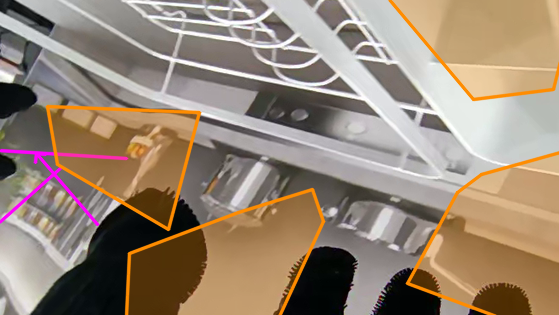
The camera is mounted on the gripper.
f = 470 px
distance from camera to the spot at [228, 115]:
29 inches
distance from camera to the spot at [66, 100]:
39 inches
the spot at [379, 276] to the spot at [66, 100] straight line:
31 inches
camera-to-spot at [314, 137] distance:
24 inches
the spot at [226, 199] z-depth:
25 inches
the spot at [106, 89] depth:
38 inches
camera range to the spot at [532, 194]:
17 inches
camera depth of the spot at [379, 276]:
18 inches
